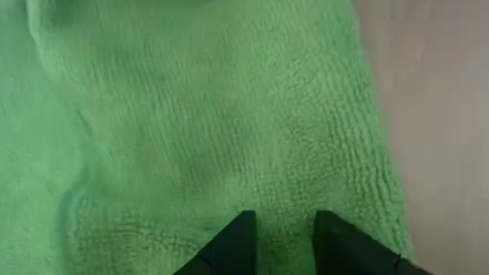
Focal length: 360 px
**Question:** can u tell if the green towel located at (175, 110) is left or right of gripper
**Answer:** Left

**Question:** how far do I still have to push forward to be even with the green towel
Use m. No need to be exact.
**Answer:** 0.03 metres

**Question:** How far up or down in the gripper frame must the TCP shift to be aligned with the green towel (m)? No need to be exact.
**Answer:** 0.03 metres up

